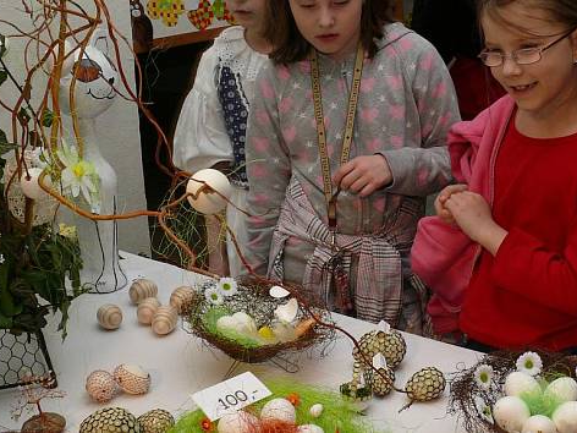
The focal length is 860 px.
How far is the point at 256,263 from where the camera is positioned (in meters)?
1.78

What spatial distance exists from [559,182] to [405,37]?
457 millimetres

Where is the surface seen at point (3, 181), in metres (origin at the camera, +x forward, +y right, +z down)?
(1.28, -0.43, -0.05)

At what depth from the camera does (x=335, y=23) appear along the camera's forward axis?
5.02 feet

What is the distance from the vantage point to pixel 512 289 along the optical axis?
1340mm

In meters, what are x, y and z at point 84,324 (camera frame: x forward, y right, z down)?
(1.50, -0.36, 0.19)

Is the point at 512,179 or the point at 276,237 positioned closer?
the point at 512,179

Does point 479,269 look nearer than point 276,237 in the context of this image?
Yes

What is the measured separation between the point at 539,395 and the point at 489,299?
0.35 m

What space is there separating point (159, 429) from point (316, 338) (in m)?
0.28

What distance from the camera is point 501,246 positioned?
1.33 meters

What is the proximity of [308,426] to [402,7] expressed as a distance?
237 cm

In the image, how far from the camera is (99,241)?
5.26ft

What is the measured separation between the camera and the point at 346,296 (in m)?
1.66

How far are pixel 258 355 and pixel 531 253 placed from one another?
44cm

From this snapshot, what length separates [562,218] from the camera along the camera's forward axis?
1335mm

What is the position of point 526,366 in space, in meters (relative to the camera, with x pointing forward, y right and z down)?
(1.15, 0.32, 0.20)

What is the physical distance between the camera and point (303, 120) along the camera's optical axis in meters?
1.63

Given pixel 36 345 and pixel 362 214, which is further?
pixel 362 214

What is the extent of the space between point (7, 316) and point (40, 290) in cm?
7

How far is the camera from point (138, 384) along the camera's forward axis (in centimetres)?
126
